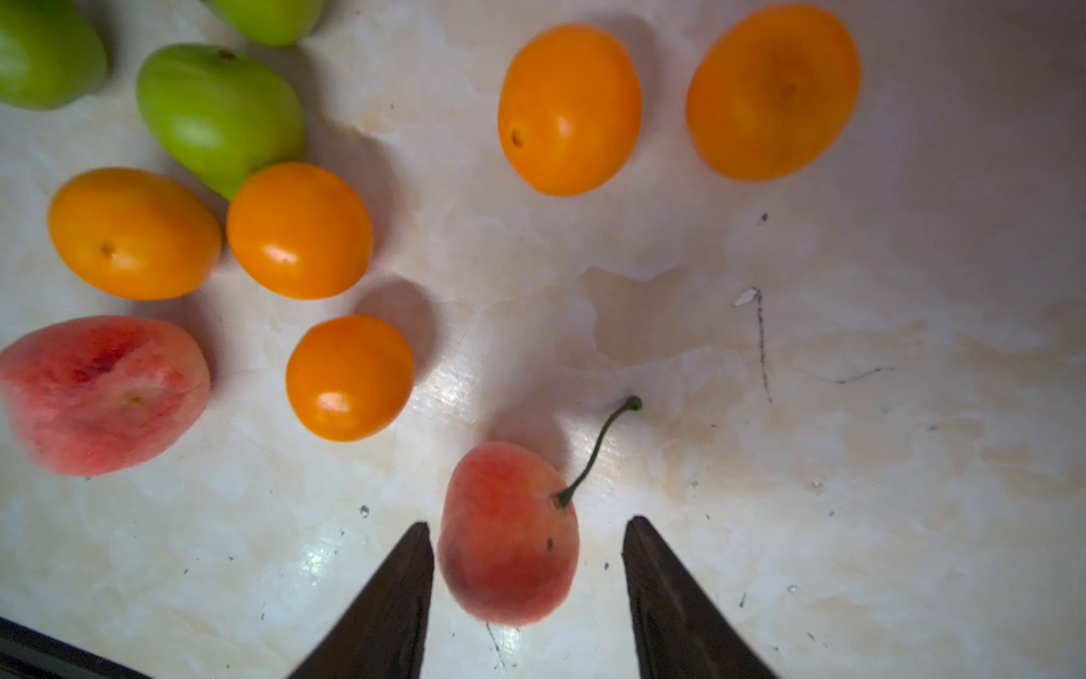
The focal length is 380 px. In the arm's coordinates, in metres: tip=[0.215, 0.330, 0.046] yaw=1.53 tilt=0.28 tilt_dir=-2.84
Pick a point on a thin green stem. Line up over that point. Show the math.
Thin green stem: pixel (563, 498)
Going straight down, the gripper lands at: (524, 541)
Gap right in the image ~ 0.010 m
Gap up in the image ~ 0.004 m
Image right, in the arm's axes = (cos(yaw), sin(yaw)) = (cos(1.53), sin(1.53)) = (0.041, 0.999)
Image up, in the arm's axes = (-sin(yaw), cos(yaw)) = (-0.999, 0.041)
Move = gap right * image right + gap up * image up = 0.010 * (0.041, 0.999) + 0.004 * (-0.999, 0.041) = (-0.004, 0.010) m
Goal = tip + move = (0.215, 0.330) + (-0.004, 0.010) = (0.211, 0.340) m
Length of the move = sqrt((-0.004)**2 + 0.010**2) = 0.011 m
Already lined up (within 0.02 m)? 0.011 < 0.02, so yes
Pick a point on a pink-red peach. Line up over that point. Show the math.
Pink-red peach: pixel (103, 380)
Going straight down, the gripper lands at: (524, 541)
Gap right in the image ~ -0.110 m
Gap up in the image ~ 0.036 m
Image right, in the arm's axes = (cos(yaw), sin(yaw)) = (cos(1.53), sin(1.53)) = (0.041, 0.999)
Image up, in the arm's axes = (-sin(yaw), cos(yaw)) = (-0.999, 0.041)
Move = gap right * image right + gap up * image up = -0.110 * (0.041, 0.999) + 0.036 * (-0.999, 0.041) = (-0.040, -0.108) m
Goal = tip + move = (0.215, 0.330) + (-0.040, -0.108) = (0.175, 0.222) m
Length of the move = sqrt((-0.040)**2 + (-0.108)**2) = 0.115 m
Already lined up (within 0.02 m)? 0.115 >= 0.02, so no
